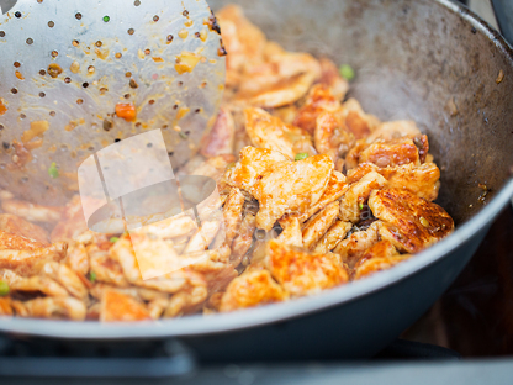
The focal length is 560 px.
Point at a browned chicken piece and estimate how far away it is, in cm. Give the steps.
Position in the image: (405, 178)
Edges: (350, 170), (439, 183)
Size in the image = √((439 − 350)² + (183 − 170)²) = 90 px
True size ≈ 6.0 cm
Distance from the camera = focal length × true size ÷ size in the image = 560 × 6.0 ÷ 90 = 37.3 cm
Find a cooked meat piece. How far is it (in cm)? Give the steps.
Position in the image: (410, 220)
Edges: (369, 201), (445, 236)
Size in the image = √((445 − 369)² + (236 − 201)²) = 84 px
True size ≈ 5.1 cm
Distance from the camera = focal length × true size ÷ size in the image = 560 × 5.1 ÷ 84 = 34.0 cm
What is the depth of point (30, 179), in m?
0.390
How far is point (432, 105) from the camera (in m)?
0.413
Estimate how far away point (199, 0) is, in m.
0.361
